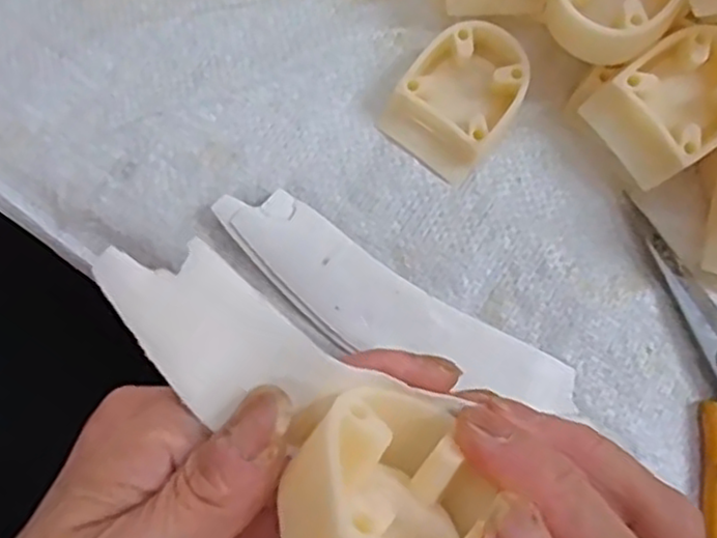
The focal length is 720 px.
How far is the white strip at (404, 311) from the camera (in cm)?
28.7
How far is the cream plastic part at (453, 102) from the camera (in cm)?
30.5
